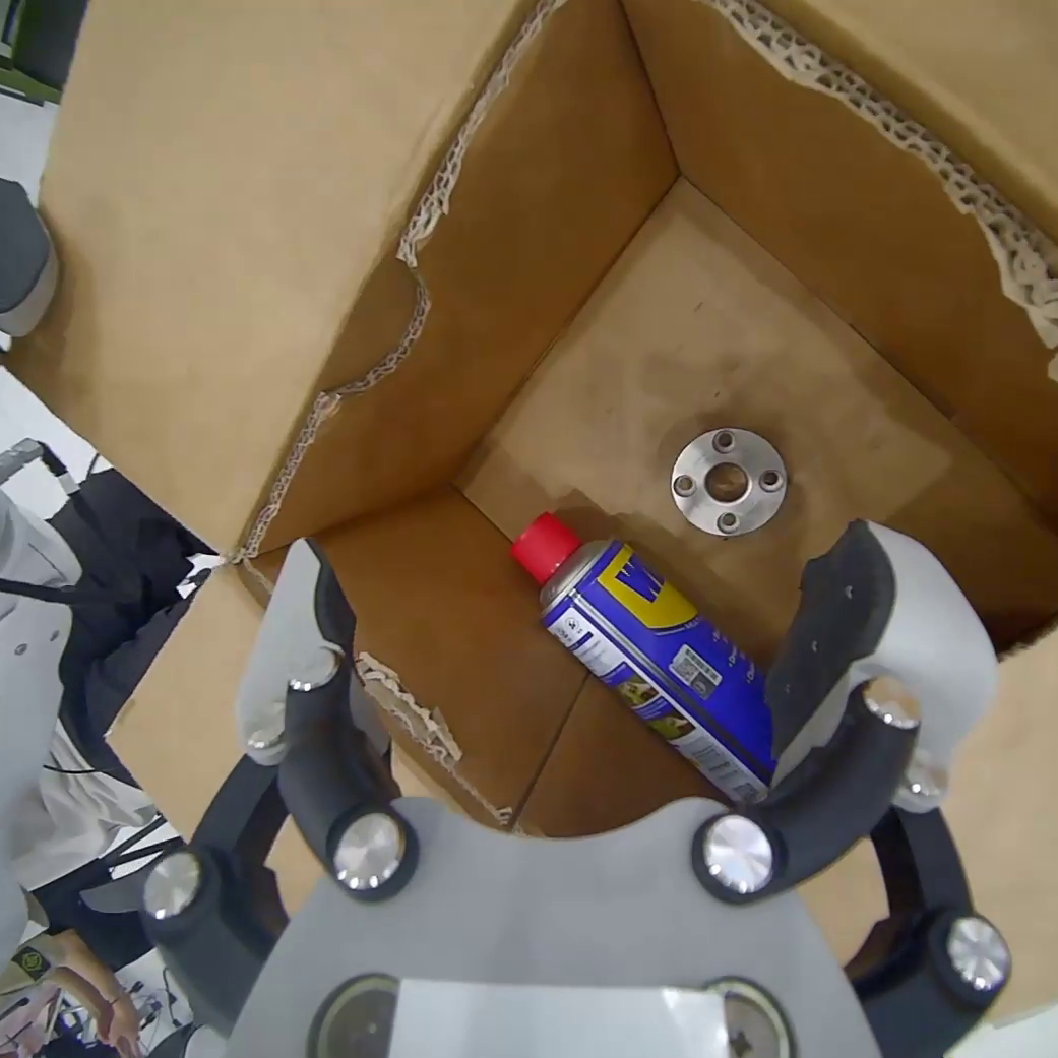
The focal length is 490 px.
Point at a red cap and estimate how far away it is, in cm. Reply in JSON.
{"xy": [546, 546], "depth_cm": 27.6}
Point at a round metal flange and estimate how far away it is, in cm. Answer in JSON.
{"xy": [731, 479], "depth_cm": 26.3}
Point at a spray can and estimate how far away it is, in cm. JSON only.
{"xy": [622, 620], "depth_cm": 25.0}
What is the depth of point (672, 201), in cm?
24.5
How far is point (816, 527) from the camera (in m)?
0.26
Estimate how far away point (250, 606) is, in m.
0.19
